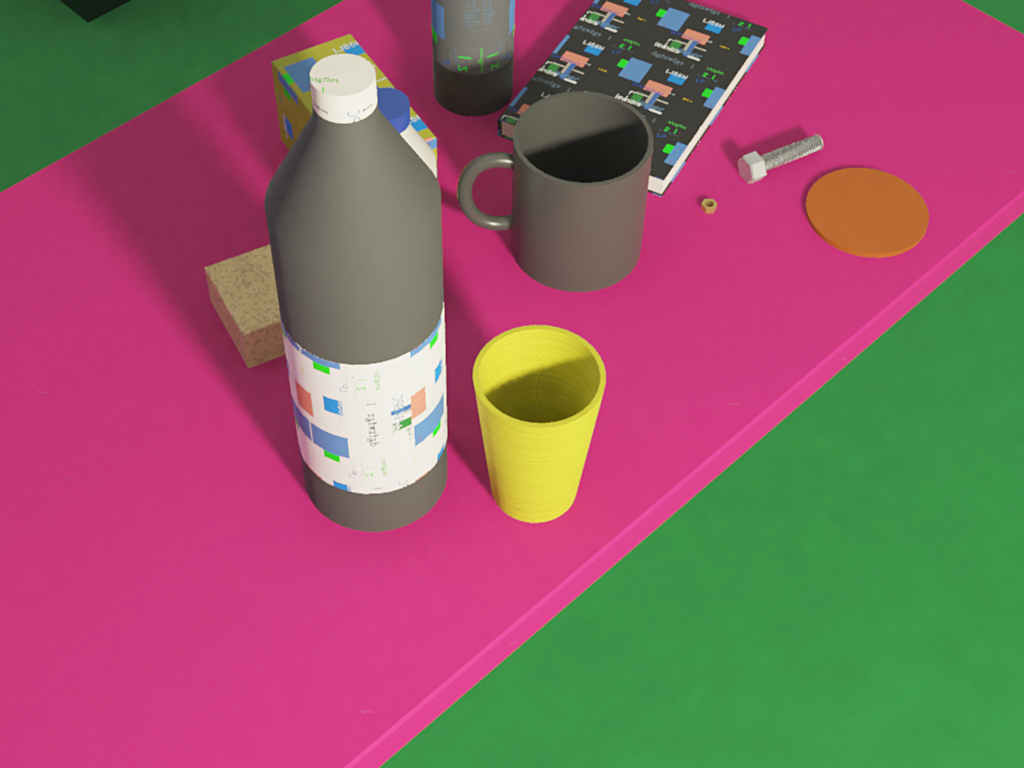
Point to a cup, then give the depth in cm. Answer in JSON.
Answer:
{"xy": [537, 393], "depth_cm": 93.5}

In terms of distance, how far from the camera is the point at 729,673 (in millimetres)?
1764

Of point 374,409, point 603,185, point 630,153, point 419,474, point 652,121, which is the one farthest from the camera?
point 652,121

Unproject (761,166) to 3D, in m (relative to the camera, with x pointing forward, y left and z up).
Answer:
(1.121, -0.178, 0.155)

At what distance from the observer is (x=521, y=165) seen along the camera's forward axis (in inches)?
39.58

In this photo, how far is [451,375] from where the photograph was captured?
1.015 meters

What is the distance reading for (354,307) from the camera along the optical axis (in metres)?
0.783

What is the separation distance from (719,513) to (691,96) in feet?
2.727

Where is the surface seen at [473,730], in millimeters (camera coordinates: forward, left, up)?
(1715, 42, -378)

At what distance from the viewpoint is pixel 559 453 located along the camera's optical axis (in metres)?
0.880

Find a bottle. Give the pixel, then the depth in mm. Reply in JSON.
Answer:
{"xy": [361, 305], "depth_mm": 782}

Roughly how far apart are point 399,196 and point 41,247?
0.422m

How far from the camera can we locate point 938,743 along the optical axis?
1.715 meters

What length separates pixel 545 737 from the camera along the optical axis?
171.1 cm

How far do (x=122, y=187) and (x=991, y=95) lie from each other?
652 mm

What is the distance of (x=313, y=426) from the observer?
34.44 inches

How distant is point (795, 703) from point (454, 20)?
0.949m

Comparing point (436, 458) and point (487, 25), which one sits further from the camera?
point (487, 25)

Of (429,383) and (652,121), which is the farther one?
(652,121)
